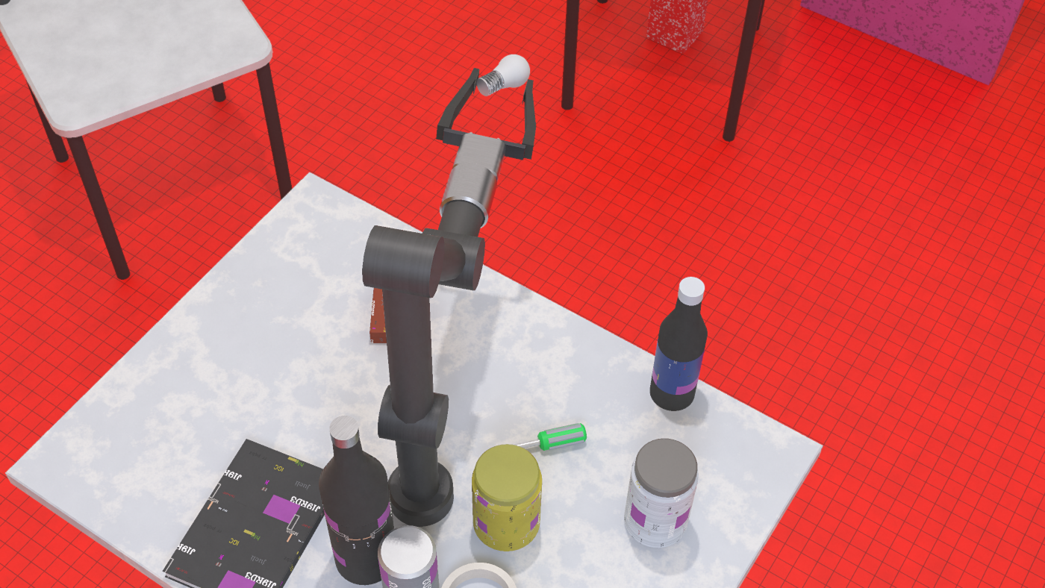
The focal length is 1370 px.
**Question:** I want to know how far the jar near (660, 492) is from the camera. A rough figure will do.
**Answer:** 1.6 m

**Question:** Can you estimate how far the jar near (660, 492) is from the bottle near (680, 349)? A rough figure will do.
**Answer:** 0.2 m

**Question:** Given the spot at (732, 309) and the spot at (559, 410), return the one farther from the camera.
**Answer:** the spot at (732, 309)

**Question:** the spot at (746, 398) vs the screwdriver near (558, 437), which is further away
**Answer:** the spot at (746, 398)

**Question:** Estimate the real-world distance between the screwdriver near (558, 437) and the spot at (575, 167). A rough figure will do.
**Answer:** 1.4 m

**Question:** Based on this photo, what's the distance between the spot at (662, 350) and the spot at (732, 309)? A rough figure will do.
**Answer:** 1.2 m

